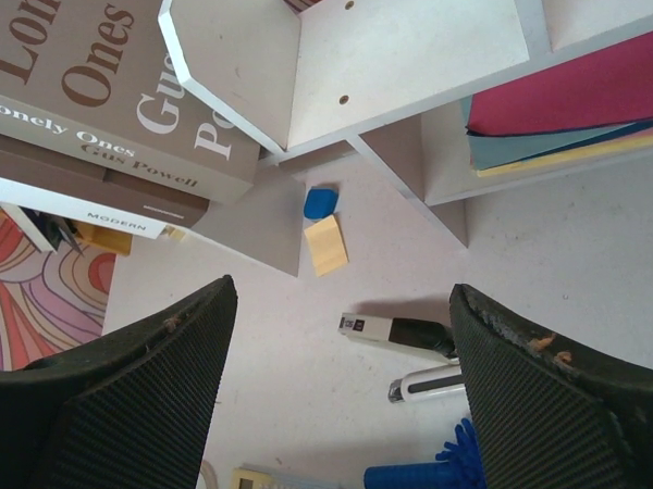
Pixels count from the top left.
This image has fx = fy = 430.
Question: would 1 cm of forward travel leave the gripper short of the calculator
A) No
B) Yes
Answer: B

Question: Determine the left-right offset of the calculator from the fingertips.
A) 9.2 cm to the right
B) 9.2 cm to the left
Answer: B

